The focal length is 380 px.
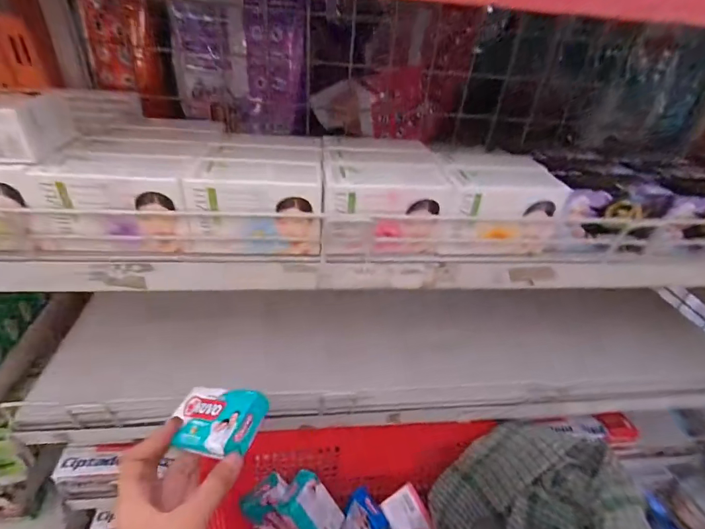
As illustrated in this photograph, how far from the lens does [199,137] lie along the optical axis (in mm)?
322

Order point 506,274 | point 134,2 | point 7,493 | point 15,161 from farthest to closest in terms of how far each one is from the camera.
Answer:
1. point 7,493
2. point 134,2
3. point 506,274
4. point 15,161

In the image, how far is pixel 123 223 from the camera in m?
0.262

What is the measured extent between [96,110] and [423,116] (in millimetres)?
376

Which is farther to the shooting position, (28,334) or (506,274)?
(28,334)

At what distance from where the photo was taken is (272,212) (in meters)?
0.268

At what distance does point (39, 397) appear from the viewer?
1.469 ft

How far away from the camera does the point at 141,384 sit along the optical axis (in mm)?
553

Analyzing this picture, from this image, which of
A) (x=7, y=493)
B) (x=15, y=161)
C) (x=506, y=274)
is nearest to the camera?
(x=15, y=161)

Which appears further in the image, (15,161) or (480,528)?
(480,528)

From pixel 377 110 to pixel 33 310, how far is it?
1.646ft

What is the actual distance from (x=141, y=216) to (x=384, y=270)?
17.7 cm

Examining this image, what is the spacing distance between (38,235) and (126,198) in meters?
0.075

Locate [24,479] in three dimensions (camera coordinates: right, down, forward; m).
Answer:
(-0.398, 0.261, 0.465)

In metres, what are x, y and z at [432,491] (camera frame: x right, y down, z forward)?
(0.098, 0.278, 0.469)

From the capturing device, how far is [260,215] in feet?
0.882

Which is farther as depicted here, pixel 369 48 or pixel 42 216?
pixel 369 48

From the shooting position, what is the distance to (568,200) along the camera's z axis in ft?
0.970

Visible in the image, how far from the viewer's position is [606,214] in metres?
0.310

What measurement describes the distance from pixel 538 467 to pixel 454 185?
0.348m

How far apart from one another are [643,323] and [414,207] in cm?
46.3

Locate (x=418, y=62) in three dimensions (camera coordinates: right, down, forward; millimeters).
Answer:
(82, -252, 477)

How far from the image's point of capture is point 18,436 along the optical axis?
36.6 centimetres
